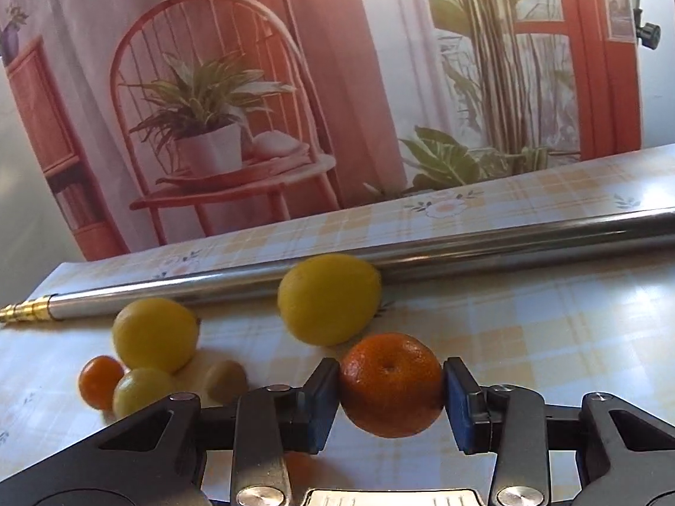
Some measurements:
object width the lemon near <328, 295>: 0.060 metres
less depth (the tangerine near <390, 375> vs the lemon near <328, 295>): The tangerine
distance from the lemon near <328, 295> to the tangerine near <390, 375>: 0.122 metres
